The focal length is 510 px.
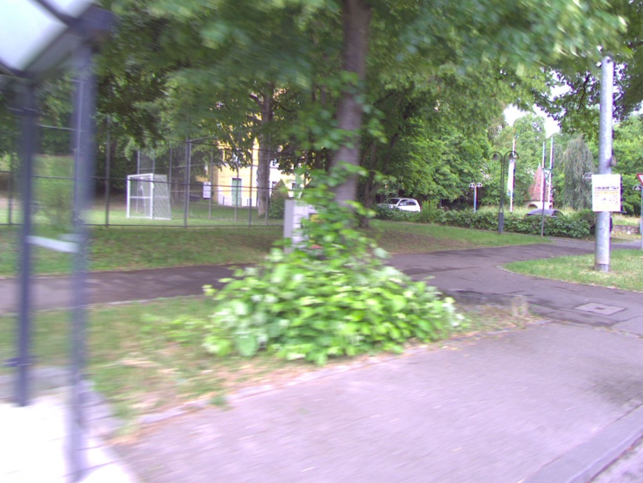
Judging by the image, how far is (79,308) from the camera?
21.0ft

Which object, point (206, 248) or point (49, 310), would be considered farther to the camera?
point (206, 248)

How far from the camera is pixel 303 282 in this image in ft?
17.4

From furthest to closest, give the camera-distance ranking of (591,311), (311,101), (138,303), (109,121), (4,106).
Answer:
(109,121) > (4,106) > (591,311) > (138,303) > (311,101)

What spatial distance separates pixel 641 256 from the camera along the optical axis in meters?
15.1

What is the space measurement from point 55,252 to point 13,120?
9.75 feet

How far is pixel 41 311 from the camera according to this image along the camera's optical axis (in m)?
6.15

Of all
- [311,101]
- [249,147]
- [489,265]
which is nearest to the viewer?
[311,101]

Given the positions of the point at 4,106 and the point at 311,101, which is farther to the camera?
the point at 4,106

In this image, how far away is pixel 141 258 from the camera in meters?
10.7

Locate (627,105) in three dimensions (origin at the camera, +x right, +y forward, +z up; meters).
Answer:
(12.68, 21.03, 5.44)

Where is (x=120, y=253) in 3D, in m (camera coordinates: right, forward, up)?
(-4.19, 10.62, -0.24)

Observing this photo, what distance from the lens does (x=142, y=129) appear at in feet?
91.7

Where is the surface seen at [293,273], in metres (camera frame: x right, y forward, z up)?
(-0.30, 5.67, -0.34)

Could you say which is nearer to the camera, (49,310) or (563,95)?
(49,310)

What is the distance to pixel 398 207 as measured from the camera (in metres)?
34.2

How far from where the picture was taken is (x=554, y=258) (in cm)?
1416

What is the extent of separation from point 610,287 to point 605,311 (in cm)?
258

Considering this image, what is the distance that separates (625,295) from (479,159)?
48562 mm

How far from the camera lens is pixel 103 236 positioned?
11.9 metres

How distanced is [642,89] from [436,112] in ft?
47.5

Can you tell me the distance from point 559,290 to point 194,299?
654 cm

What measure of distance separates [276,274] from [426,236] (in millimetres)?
14533
